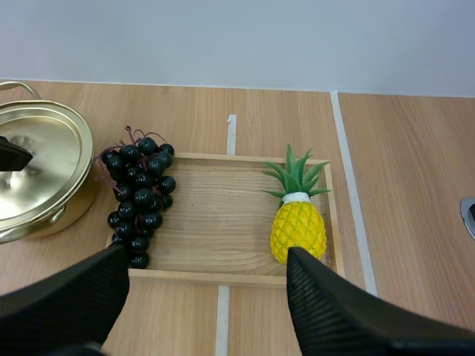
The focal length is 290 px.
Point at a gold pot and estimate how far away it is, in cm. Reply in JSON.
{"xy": [47, 196], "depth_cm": 29.1}
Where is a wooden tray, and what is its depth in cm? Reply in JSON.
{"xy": [211, 239], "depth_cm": 34.0}
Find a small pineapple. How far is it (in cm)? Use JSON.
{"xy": [297, 226], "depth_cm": 28.8}
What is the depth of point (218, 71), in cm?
44.8
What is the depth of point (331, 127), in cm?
43.8
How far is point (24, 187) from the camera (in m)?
0.293
